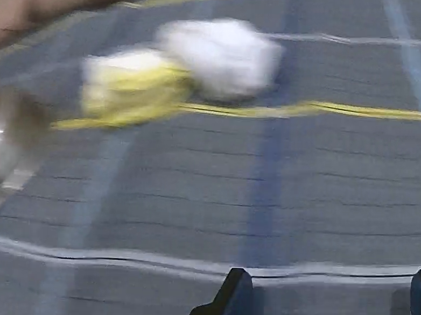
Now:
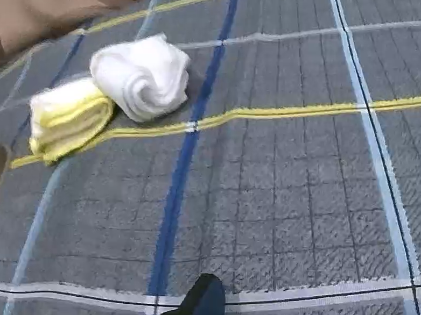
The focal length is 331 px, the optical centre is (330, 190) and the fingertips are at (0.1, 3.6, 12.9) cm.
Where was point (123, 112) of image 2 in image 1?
[201, 88]
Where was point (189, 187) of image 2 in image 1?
[276, 168]
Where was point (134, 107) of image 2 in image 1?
[218, 85]
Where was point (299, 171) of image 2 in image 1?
[378, 165]
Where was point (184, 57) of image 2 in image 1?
[276, 46]
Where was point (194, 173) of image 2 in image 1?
[280, 155]
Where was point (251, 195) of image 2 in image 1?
[339, 182]
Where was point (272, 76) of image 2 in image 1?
[344, 75]
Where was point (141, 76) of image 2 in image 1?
[230, 56]
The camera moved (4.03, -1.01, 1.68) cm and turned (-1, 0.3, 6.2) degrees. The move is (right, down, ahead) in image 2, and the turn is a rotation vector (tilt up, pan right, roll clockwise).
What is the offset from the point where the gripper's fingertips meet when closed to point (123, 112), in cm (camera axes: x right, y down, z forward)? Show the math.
Match in image 1: (201, 88)
Lens distortion: too large to triangulate
Depth by eye ≈ 19.9 cm
Right of the camera ≈ -14.9 cm
Down from the camera ≈ -5.6 cm
Offset = (right, down, depth) - fingertips = (-14.9, -5.6, 19.9) - (0.1, 3.6, 12.9) = (-15.0, -9.2, 7.0) cm
Between the fingers? no
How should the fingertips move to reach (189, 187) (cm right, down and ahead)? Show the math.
Match in image 1: (276, 168)
Lens distortion: too large to triangulate
Depth by eye ≈ 15.5 cm
Right of the camera ≈ -7.1 cm
Down from the camera ≈ -0.1 cm
Offset = (right, down, depth) - fingertips = (-7.1, -0.1, 15.5) - (0.1, 3.6, 12.9) = (-7.2, -3.7, 2.6) cm
Between the fingers? no
